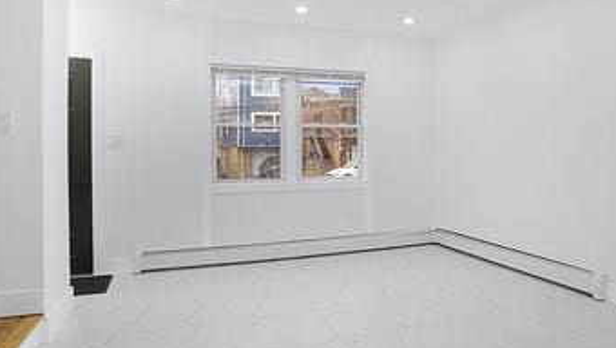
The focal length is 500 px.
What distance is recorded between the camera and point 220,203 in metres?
5.55

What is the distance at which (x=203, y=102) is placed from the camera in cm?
545

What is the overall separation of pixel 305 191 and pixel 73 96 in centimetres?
245

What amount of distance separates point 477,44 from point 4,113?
4.17 m

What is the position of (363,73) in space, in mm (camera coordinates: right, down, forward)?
(677, -1196, 5899)

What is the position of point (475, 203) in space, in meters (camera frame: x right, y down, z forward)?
(1.84, 0.33, 5.29)

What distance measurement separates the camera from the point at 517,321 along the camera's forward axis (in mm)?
3266

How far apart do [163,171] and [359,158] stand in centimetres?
218

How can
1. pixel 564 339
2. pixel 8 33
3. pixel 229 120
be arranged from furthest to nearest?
pixel 229 120 > pixel 8 33 > pixel 564 339

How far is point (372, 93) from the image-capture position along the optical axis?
5909mm

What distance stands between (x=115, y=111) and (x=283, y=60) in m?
1.76

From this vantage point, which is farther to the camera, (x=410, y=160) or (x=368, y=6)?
(x=410, y=160)

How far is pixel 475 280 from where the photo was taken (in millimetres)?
4371

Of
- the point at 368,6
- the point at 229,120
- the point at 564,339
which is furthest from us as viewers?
the point at 229,120

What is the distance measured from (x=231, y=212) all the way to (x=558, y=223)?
10.8 feet

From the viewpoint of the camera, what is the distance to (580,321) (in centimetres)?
318

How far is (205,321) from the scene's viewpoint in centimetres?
368

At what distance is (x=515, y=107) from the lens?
4.55m

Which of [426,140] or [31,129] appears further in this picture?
[426,140]

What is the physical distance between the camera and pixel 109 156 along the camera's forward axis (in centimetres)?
525

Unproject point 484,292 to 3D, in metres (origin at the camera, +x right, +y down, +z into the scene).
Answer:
(1.45, 0.97, 3.97)

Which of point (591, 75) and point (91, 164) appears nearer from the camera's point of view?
point (591, 75)

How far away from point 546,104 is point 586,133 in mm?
541
